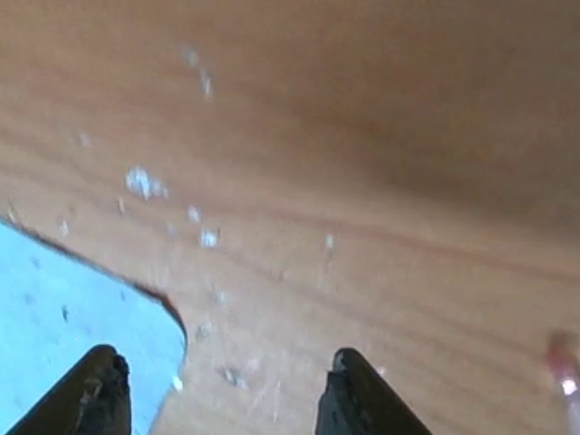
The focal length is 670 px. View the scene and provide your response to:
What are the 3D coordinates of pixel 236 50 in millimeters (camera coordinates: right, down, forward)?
(-10, -31, 122)

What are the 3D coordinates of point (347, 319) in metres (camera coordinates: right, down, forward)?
(0.011, 0.020, 0.137)

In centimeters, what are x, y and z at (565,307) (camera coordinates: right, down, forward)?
(5.0, 1.6, 13.1)

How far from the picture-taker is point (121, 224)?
0.136 meters

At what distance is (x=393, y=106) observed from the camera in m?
0.122

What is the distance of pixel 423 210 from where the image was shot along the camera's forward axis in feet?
0.419

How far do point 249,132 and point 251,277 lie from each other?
30 mm

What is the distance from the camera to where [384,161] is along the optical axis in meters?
0.125

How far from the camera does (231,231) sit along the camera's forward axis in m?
0.134

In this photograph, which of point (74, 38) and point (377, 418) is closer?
point (377, 418)

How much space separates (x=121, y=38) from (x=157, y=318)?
0.058 meters

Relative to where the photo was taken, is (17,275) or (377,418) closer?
(377,418)

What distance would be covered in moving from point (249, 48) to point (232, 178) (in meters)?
0.025

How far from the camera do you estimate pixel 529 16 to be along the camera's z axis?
0.114 meters

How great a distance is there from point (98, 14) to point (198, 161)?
0.034 metres

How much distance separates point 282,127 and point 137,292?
4.7 cm

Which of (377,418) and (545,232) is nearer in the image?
(377,418)

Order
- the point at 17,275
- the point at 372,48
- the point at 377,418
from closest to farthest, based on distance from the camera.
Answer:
the point at 377,418 < the point at 372,48 < the point at 17,275

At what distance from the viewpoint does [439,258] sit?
130 millimetres

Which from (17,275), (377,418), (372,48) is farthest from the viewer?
(17,275)

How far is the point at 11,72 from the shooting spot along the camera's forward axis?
12.8 centimetres

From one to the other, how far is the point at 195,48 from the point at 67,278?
0.057 metres

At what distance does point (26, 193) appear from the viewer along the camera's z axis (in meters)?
0.137
